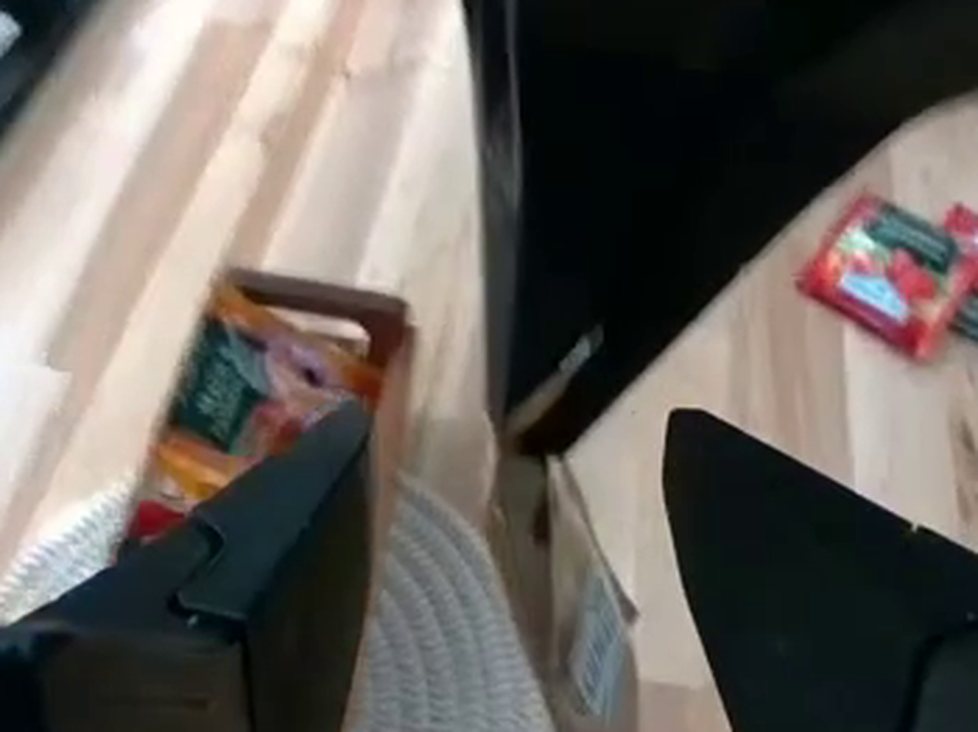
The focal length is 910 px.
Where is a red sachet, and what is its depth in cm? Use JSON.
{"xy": [889, 272], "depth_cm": 43.1}
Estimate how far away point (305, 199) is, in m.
0.432
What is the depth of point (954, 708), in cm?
5.7
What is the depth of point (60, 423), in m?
0.354
